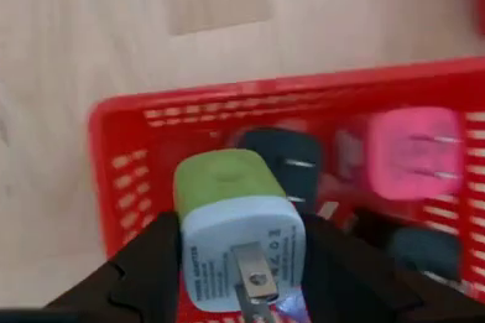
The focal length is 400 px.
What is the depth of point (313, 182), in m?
0.145
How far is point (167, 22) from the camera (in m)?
0.174
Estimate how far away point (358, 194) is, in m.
0.178
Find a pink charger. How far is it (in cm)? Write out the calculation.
Pixel: (399, 156)
Opposite edges: (399, 109), (399, 199)
Size in pixels = 199 - 109 = 90 px
True size ≈ 3.3 cm
Distance = focal length × true size / size in pixels = 400 × 3.3 / 90 = 14.7 cm
